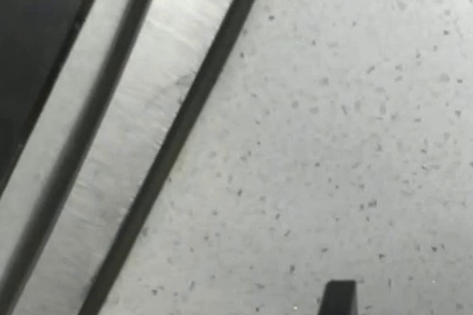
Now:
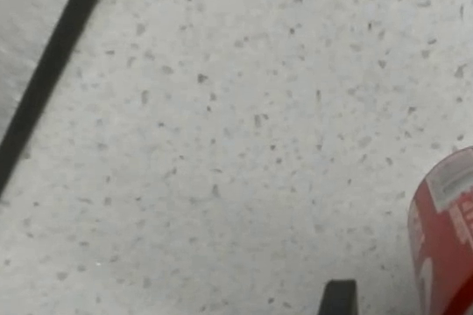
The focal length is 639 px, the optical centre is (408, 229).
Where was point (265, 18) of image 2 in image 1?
[236, 303]
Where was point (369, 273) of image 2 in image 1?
out of view
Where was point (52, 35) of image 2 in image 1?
out of view
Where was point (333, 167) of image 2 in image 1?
out of view
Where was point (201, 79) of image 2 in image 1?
out of view
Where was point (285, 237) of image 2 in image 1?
out of view
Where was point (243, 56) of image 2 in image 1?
out of view
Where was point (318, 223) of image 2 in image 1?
out of view
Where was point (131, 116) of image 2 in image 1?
out of view
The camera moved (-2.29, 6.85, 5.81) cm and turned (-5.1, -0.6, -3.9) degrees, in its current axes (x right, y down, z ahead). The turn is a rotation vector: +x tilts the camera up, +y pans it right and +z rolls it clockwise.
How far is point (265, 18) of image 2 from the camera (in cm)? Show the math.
Match in image 1: (236, 303)
Lens distortion: small
Corrected for the turn = (236, 303) rotated by (5.1, 0.6, 3.9) degrees = (241, 234)
Parallax in y = 234 - 18 = 216 px
Pixels from centre = 234 - 229 = 5 px
Depth = (focal length * move down - pixels from centre * move ahead) / parallax = (639 * 6.85 - 5 * 5.81) / 216 = (4377.15 - 29.05) / 216 = 4348.1 / 216 = 20.1 cm
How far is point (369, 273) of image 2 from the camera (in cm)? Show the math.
Match in image 1: out of view, so can't triangulate
Estimated depth: about 23.0 cm
